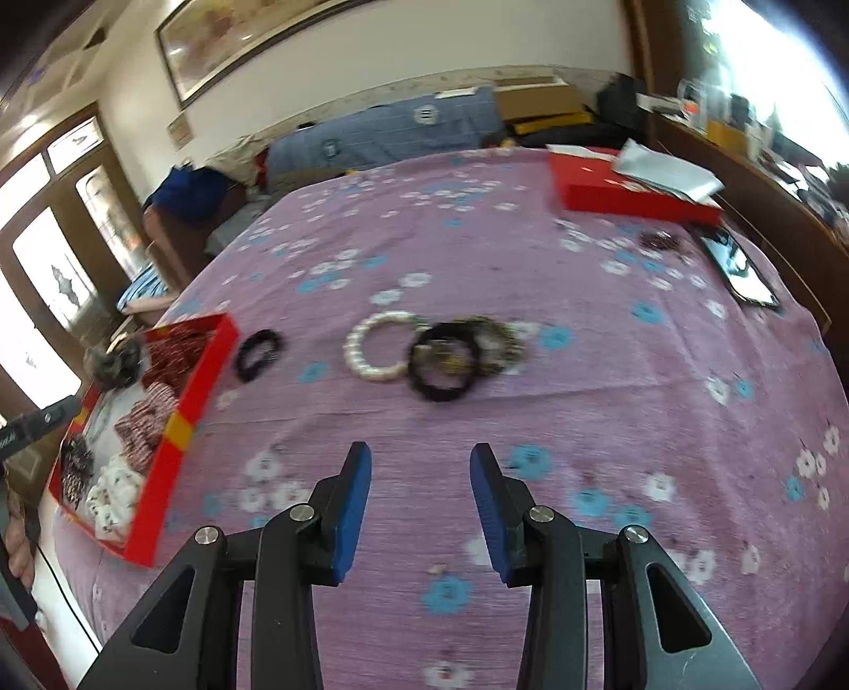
After spinning the image a full circle, would the purple flowered cloth at column 679, row 411 lie left or right of centre? Right
In a right-to-left scan of the image, is the red tray at column 163, row 470 met after or before the midpoint? After
